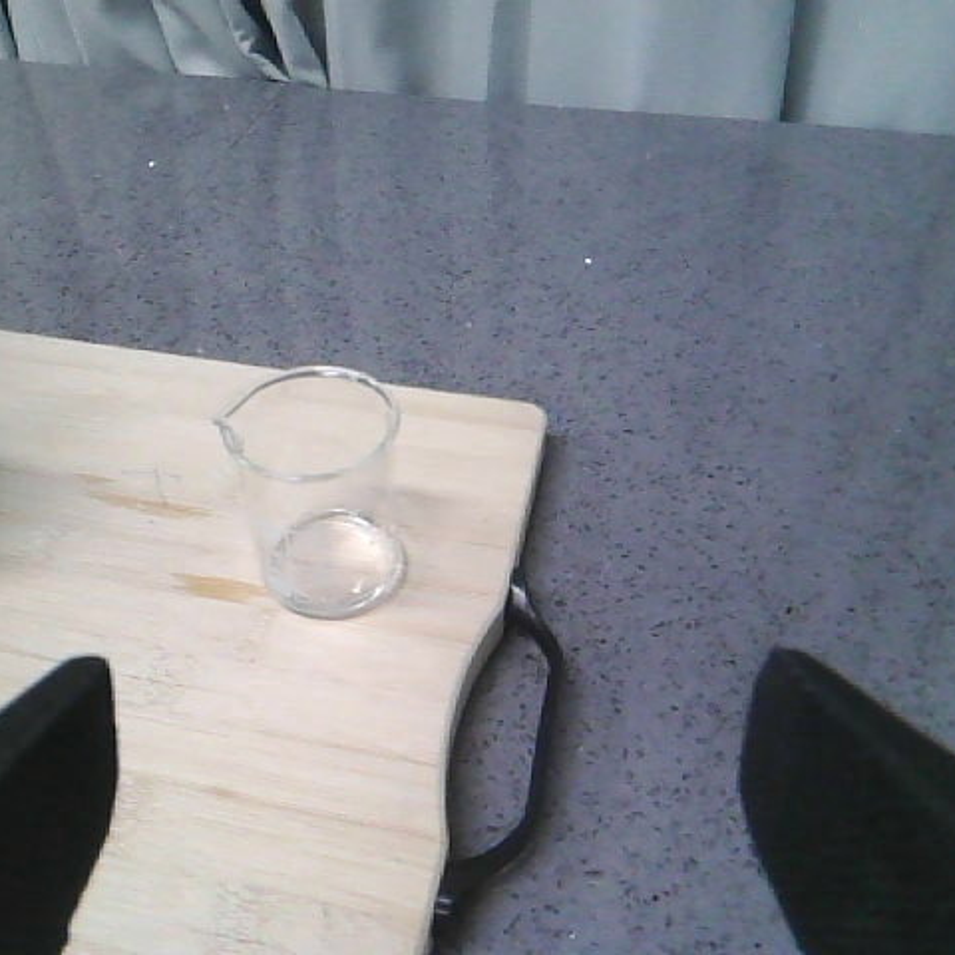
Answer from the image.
> Seen from the wrist camera, is moving the black strap at <464, 876> toward the wooden board at <56, 468> a move to the right or to the left?
Left
> To be placed on the wooden board at <56, 468>, does the black strap at <464, 876> have to go down or up in the frame?
Up
> i need to know: does the black strap at <464, 876> go farther from the camera or closer to the camera when it's moved to the wooden board at <56, 468>?
Farther
